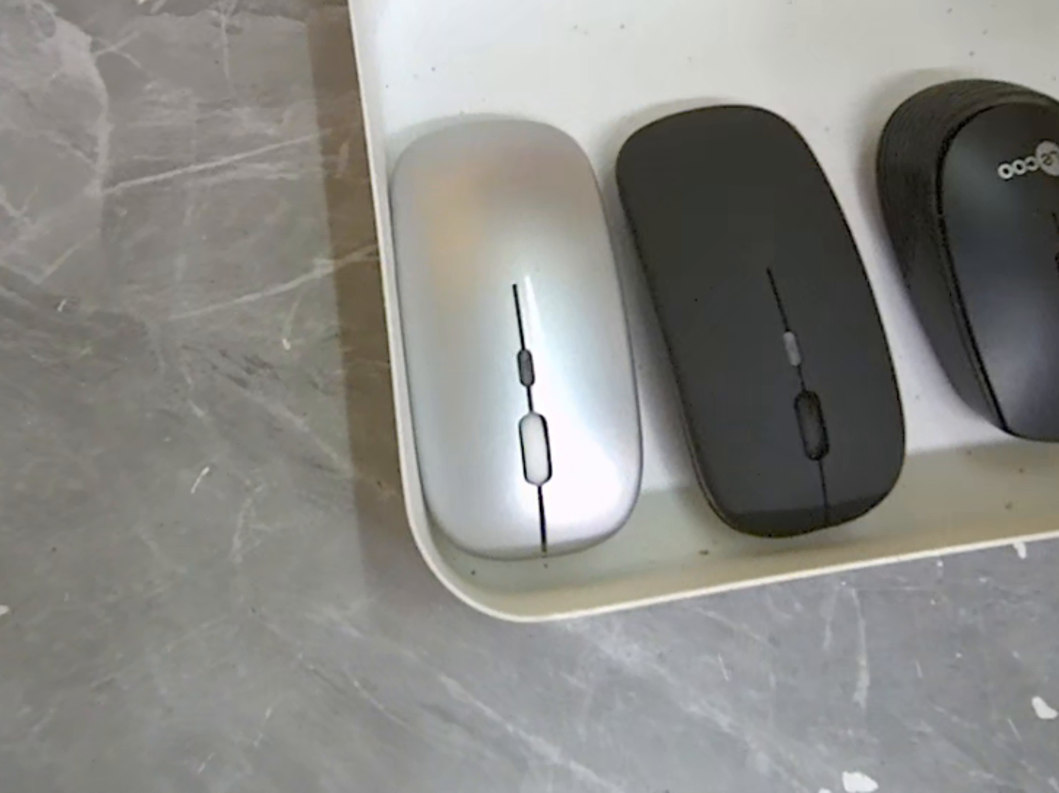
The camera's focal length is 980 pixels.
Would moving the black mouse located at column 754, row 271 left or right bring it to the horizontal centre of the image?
left
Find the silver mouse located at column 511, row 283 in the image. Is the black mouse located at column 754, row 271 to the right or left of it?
right
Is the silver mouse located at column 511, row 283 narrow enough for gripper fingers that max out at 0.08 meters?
yes
